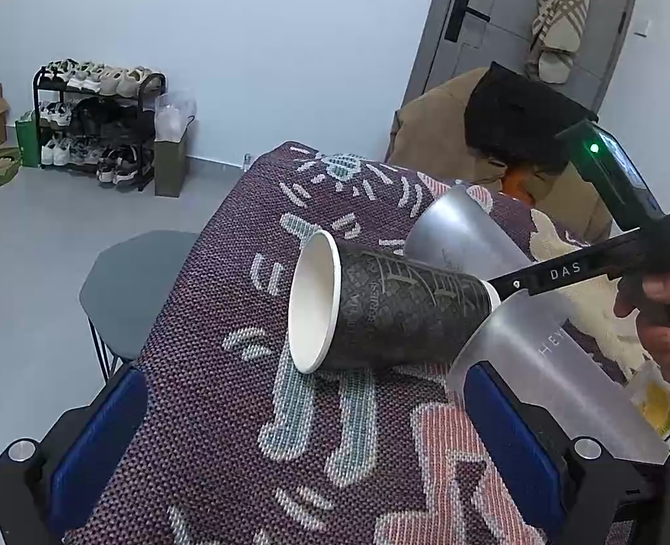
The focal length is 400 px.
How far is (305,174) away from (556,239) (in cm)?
33.3

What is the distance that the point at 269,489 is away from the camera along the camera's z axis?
189 millimetres

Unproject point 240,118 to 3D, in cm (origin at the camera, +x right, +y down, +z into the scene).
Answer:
(-40.9, -67.7, 163.0)

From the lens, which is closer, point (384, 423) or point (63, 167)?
point (384, 423)

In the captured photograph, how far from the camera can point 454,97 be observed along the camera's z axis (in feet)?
2.96

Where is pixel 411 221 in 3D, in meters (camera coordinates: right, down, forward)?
(0.084, -0.055, 0.425)

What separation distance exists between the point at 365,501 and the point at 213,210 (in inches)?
63.01

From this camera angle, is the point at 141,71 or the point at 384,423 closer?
the point at 384,423

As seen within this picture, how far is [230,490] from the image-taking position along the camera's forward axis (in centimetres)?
17.9

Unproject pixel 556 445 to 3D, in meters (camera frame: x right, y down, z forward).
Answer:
(0.051, 0.039, 0.074)

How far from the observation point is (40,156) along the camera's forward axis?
4.945 ft

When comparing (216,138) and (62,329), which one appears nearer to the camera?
(62,329)

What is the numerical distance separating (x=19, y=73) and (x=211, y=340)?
7.438ft

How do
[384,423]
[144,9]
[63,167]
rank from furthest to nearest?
[63,167] → [144,9] → [384,423]

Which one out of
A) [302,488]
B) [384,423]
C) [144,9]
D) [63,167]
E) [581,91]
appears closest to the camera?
[302,488]

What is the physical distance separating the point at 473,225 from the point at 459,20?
142.6 centimetres

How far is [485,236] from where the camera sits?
309 millimetres

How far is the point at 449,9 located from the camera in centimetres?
127.4

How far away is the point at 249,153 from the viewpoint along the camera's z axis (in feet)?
5.70

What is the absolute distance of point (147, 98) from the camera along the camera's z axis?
140.9 cm

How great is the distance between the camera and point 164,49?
1417mm

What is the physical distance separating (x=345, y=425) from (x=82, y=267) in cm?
134.5

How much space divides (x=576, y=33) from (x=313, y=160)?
1435 millimetres
